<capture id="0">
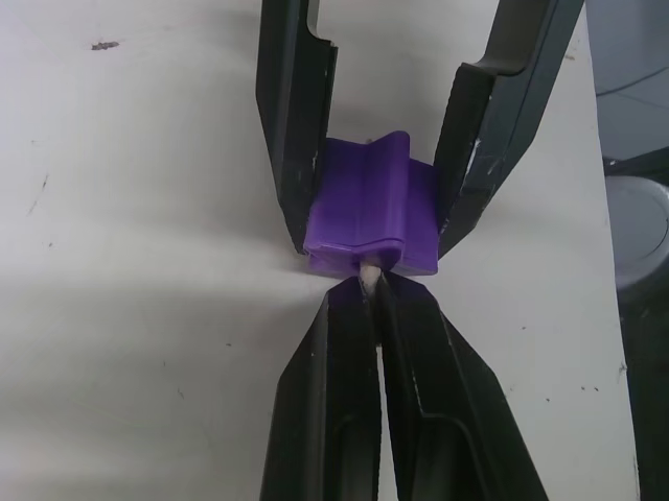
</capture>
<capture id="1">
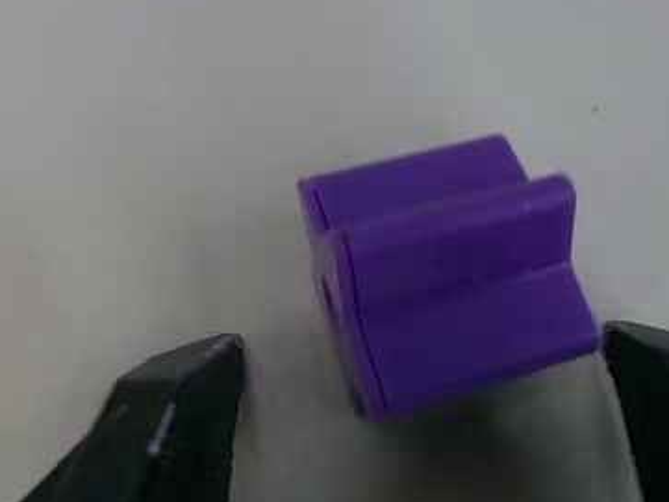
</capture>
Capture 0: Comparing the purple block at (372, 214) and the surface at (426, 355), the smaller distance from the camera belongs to the surface at (426, 355).
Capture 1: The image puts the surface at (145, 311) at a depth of eleven centimetres.
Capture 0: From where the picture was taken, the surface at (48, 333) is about ten centimetres away.
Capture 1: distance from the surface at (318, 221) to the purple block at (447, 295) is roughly two centimetres
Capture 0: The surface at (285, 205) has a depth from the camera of nine centimetres.
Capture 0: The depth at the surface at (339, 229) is nine centimetres.
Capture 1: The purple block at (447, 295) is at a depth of nine centimetres.
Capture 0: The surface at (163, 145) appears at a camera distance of twelve centimetres.
